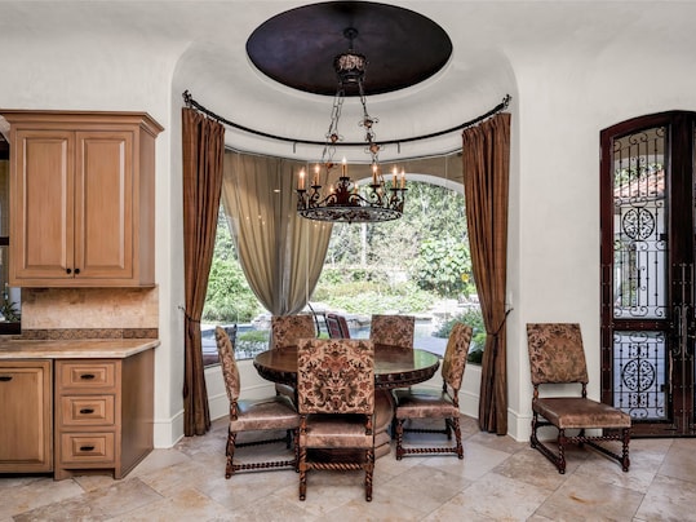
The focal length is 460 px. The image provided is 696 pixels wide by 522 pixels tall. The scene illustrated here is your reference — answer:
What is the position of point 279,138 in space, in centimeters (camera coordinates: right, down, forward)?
(-76, -135, 508)

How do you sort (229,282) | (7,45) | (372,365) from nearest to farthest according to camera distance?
(372,365), (7,45), (229,282)

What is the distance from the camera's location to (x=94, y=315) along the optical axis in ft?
12.0

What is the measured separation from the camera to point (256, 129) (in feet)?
16.2

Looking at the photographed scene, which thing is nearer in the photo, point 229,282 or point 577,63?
point 577,63

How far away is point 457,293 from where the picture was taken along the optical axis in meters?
5.01

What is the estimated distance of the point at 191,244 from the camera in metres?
3.98

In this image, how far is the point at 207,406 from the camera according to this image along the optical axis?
4.10m

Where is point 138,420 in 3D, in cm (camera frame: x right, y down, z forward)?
(-155, 118, 339)

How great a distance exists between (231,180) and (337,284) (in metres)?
1.69

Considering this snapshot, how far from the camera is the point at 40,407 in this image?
3.04 metres

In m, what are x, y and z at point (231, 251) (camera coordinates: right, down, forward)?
(-1.25, -0.10, 4.94)

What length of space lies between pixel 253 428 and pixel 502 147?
3.05 meters

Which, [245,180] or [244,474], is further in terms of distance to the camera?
[245,180]

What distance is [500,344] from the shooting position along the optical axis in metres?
4.02

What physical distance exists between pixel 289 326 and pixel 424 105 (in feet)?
8.88

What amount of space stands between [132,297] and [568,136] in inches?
152

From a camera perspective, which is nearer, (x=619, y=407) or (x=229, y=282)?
(x=619, y=407)

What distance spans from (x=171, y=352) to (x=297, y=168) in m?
2.59

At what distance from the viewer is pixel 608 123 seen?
3909 mm

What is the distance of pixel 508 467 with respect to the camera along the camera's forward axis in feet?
10.8

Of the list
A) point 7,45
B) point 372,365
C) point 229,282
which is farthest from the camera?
point 229,282

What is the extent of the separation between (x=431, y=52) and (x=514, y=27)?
74 centimetres
